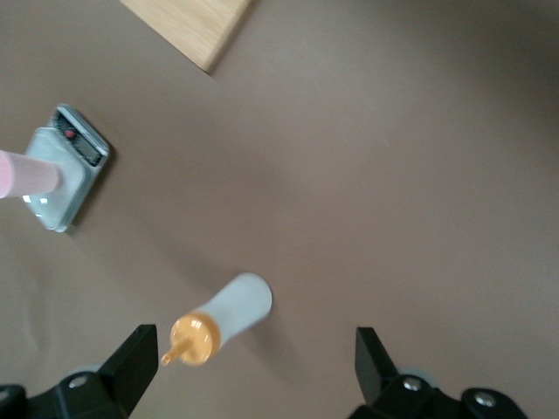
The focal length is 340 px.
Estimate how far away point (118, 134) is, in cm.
58.5
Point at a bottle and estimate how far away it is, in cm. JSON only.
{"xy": [241, 305], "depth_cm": 43.9}
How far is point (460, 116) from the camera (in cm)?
39.3
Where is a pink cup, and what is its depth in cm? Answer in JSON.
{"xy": [26, 175], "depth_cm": 52.7}
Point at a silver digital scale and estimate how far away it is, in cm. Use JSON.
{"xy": [68, 143], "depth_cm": 59.7}
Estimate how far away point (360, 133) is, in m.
0.436
